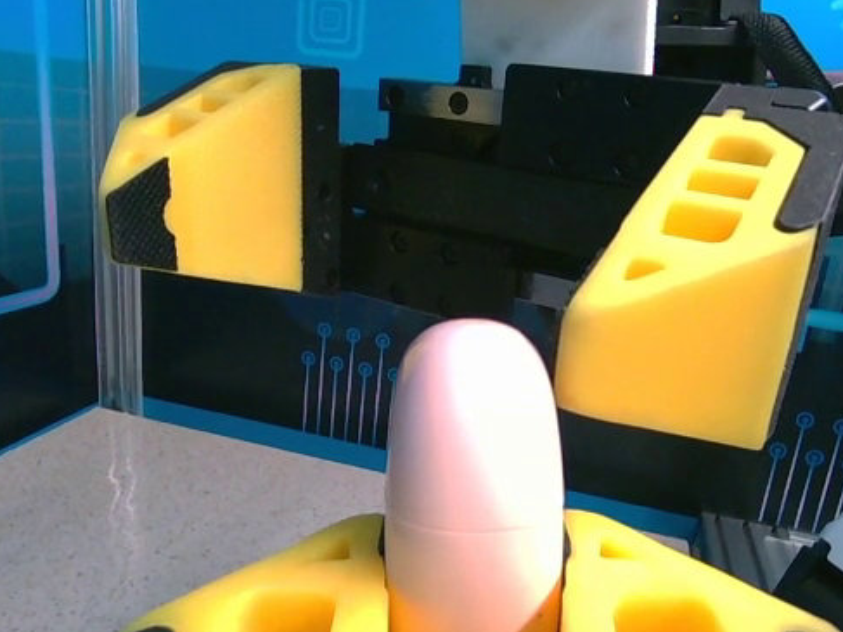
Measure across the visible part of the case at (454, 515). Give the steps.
True size ≈ 1.9 cm
Edges: (385, 515), (563, 515)
Size in pixels = 563 - 385 = 178 px
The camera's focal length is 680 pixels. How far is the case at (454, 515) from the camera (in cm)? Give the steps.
Distance = focal length × true size / size in pixels = 680 × 1.9 / 178 = 7.3 cm
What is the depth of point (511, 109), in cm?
16.1
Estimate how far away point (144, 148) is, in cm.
13.6
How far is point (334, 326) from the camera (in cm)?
79.4
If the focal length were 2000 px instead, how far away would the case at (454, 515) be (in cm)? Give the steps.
Distance = focal length × true size / size in pixels = 2000 × 1.9 / 178 = 21.3 cm
